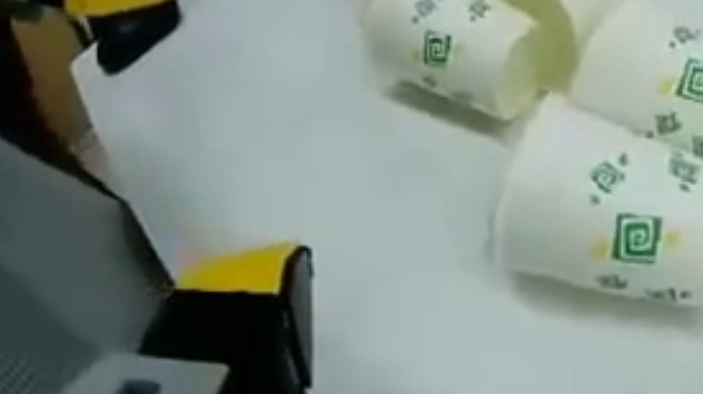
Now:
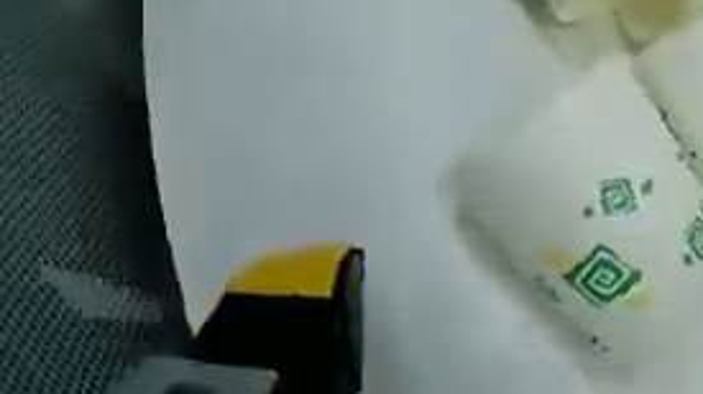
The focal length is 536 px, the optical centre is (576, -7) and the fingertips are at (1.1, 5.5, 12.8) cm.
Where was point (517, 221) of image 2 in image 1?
[554, 243]
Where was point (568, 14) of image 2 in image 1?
[507, 112]
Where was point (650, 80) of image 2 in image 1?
[584, 103]
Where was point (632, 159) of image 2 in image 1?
[598, 148]
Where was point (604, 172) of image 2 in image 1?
[587, 167]
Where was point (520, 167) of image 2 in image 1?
[525, 199]
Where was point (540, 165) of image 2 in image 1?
[537, 187]
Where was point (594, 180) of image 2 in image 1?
[583, 176]
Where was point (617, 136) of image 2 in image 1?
[578, 139]
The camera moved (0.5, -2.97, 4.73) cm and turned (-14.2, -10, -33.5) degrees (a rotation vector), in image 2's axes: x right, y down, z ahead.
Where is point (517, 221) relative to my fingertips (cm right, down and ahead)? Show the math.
Match in image 1: (554, 243)
Lens distortion: large, but it has little effect on this depth
Corrected for the turn = (554, 243) rotated by (14.2, 10, 33.5) degrees = (554, 77)
Disparity in y = 77 - 221 = -144 px
Pixels from centre = 77 - (-7) = 84 px
Depth = (focal length * move down - pixels from centre * move ahead) / disparity = (536 * (-2.97) - 84 * 4.73) / (-144) = (-1591.92 - 397.32) / (-144) = -1989.24 / (-144) = 13.8 cm
Right of the camera ~ -1.6 cm
Down from the camera ~ 6.3 cm
Offset = (right, down, depth) - fingertips = (-1.6, 6.3, 13.8) - (1.1, 5.5, 12.8) = (-2.7, 0.8, 1.0) cm
Would closing now pinch that exact spot? maybe
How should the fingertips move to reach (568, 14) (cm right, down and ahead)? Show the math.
Match in image 1: (507, 112)
Lens distortion: small
Corrected for the turn = (507, 112) rotated by (14.2, 10, 33.5) degrees = (581, -46)
Disparity in y = -46 - 14 = -60 px
Pixels from centre = -46 - (-7) = -39 px
Depth = (focal length * move down - pixels from centre * move ahead) / disparity = (536 * (-2.97) - (-39) * 4.73) / (-60) = (-1591.92 - (-184.47)) / (-60) = -1407.45 / (-60) = 23.5 cm
Right of the camera = (x - centre x) * depth / focal length = (568 - 576) * 23.5 / 536 = -0.4 cm
Down from the camera = (y - centre y) * depth / focal length = (14 - (-7)) * 23.5 / 536 = 0.9 cm
Offset = (right, down, depth) - fingertips = (-0.4, 0.9, 23.5) - (1.1, 5.5, 12.8) = (-1.5, -4.6, 10.7) cm
Would closing now pinch that exact spot? no
